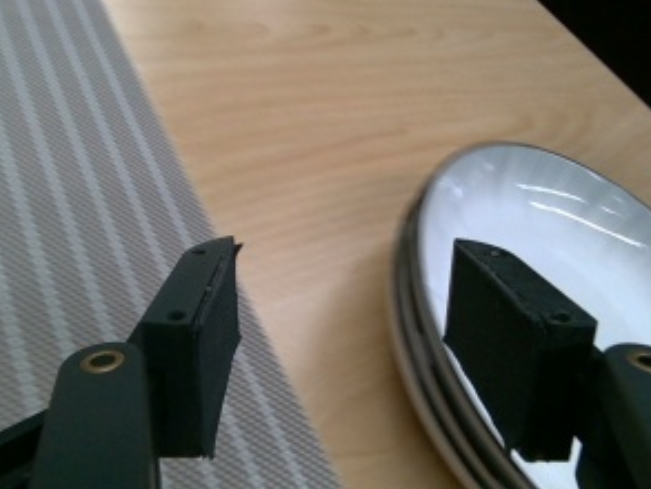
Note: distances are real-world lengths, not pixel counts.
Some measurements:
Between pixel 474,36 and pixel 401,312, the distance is 32.9 cm.
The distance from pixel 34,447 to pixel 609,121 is 47.7 cm.
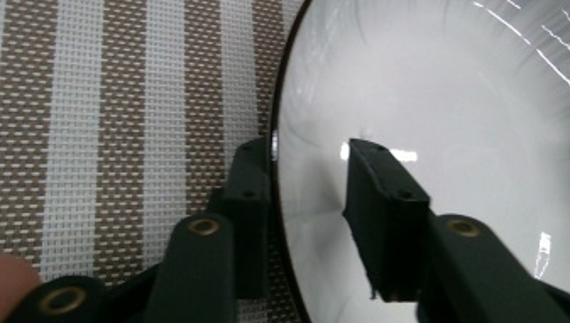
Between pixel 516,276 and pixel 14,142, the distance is 10.6 cm.
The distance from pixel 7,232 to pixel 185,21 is 7.3 cm.
